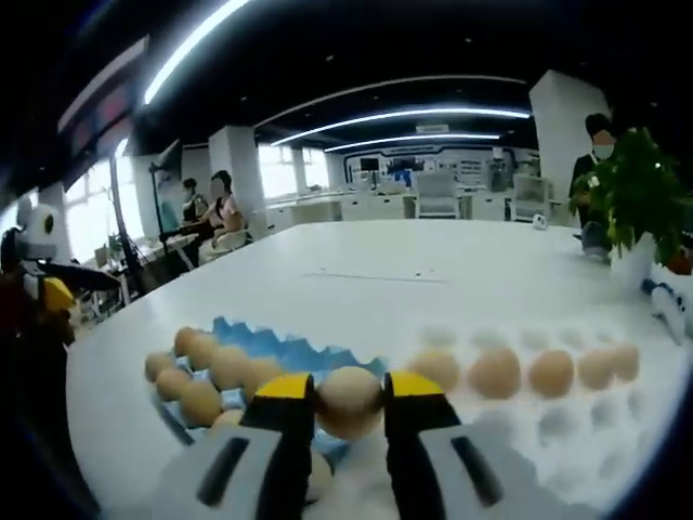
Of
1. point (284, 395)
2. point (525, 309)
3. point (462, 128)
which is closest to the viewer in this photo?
point (284, 395)

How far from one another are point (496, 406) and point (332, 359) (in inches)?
5.68

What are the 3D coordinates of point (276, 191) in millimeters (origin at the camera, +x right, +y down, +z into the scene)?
(-1813, -1928, 5242)

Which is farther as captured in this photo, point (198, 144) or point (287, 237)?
point (198, 144)

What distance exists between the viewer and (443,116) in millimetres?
4376

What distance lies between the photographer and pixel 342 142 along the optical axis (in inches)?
231.33

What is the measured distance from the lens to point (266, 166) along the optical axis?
4.92 metres

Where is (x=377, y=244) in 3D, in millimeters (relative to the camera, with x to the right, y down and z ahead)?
(78, -67, 627)

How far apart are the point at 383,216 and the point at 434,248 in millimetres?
2058

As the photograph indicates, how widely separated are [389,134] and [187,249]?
18.669 feet

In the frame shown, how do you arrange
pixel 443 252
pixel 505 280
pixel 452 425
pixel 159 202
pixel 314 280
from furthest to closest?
pixel 159 202 > pixel 443 252 > pixel 314 280 > pixel 505 280 > pixel 452 425

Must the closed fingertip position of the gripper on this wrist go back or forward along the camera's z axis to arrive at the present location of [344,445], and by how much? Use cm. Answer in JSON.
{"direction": "back", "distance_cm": 2.1}

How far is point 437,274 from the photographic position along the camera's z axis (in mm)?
392

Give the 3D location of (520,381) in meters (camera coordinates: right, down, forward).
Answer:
(0.125, 0.083, 0.116)

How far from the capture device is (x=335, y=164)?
6130 millimetres

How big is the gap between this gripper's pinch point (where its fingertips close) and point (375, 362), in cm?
6.1

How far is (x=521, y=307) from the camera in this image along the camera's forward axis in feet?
0.82

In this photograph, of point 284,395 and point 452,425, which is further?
point 284,395

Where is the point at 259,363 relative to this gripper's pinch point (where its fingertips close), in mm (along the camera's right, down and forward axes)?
(-83, 21, 33)

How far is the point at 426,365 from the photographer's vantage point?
0.15 m

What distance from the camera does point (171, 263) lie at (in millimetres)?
1582

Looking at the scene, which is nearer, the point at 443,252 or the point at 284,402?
the point at 284,402

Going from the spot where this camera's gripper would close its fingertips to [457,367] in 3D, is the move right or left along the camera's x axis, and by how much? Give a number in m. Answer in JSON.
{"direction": "right", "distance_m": 0.068}

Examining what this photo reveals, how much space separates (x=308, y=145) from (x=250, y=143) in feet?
7.57

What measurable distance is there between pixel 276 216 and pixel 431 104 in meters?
3.73

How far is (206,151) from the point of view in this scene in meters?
3.84

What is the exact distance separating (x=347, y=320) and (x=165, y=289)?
0.55 metres
